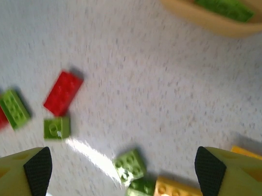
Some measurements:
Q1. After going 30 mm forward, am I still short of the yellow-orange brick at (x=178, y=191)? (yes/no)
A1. yes

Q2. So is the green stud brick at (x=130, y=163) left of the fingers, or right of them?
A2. right

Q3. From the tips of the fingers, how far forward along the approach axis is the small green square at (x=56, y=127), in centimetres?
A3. ~14.9 cm

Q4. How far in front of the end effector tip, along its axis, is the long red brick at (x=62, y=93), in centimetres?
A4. ~17.2 cm

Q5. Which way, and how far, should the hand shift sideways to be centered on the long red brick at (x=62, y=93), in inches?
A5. left 3.3 in

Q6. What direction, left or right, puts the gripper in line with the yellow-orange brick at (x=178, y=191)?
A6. right

